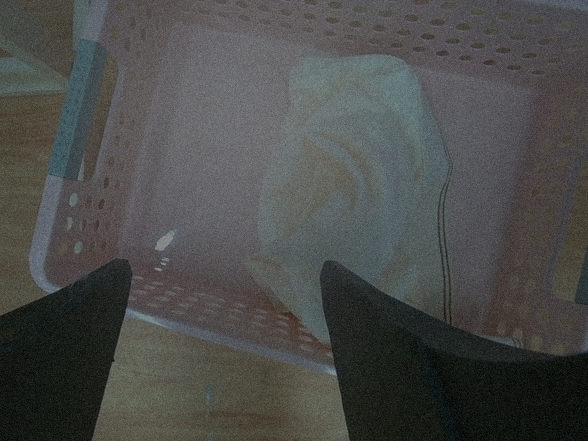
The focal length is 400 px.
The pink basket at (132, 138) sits 17 centimetres from the gripper's fingertips.
